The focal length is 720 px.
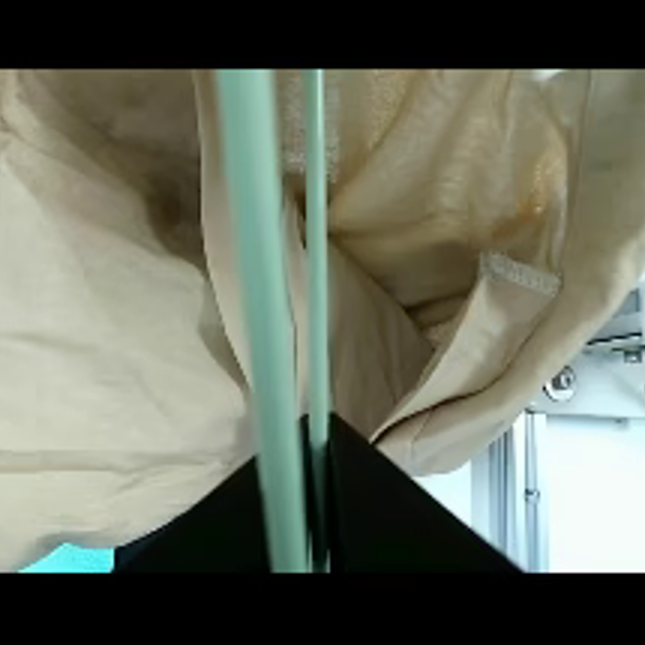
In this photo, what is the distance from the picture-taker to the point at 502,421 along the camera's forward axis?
314mm

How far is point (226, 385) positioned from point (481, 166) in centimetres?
14.4

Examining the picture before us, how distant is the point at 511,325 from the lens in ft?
1.00

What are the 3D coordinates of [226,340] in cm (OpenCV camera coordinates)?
(-4.0, 0.8, 30.1)

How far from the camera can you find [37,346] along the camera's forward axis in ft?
0.90

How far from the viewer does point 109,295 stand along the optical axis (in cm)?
28.4

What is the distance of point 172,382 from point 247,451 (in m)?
0.04

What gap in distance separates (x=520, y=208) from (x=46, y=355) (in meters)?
0.20

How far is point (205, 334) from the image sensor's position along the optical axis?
297 mm

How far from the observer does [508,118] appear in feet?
1.00

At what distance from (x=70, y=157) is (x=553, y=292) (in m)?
0.21

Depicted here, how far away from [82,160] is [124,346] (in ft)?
0.26

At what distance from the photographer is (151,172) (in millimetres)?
309

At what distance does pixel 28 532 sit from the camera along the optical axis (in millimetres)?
265

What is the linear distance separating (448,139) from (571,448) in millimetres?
172

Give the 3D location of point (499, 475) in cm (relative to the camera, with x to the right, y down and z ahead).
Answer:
(8.7, 7.5, 35.4)

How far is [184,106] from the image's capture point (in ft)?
1.04

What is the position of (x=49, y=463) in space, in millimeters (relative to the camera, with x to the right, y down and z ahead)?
(-104, 54, 272)
